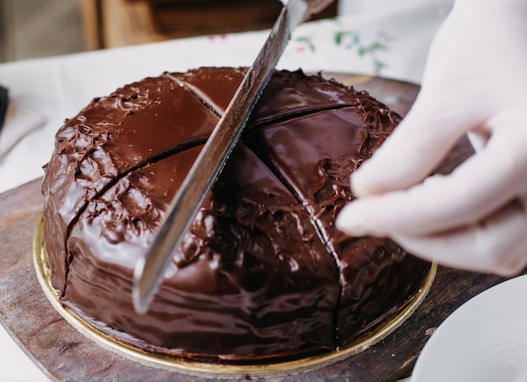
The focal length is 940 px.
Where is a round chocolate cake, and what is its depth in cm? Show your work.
Position in the image: (237, 230)
Opposite edges: (42, 189), (426, 263)
Size in the image = √((426 − 42)² + (263 − 189)²) = 391 px
Physical size ≈ 22.5 cm
Distance from the camera = focal length × physical size ÷ size in the image = 940 × 22.5 ÷ 391 = 54.1 cm
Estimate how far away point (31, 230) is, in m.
0.634
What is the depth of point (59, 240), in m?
0.554
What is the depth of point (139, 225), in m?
0.520
